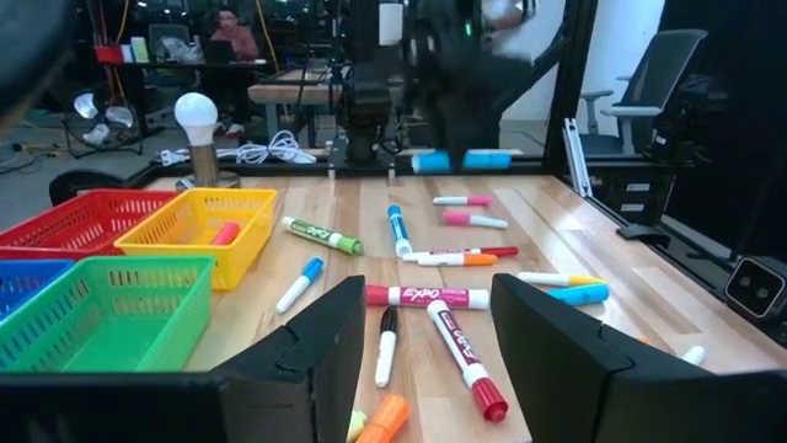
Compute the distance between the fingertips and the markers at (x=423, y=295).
10.5 in

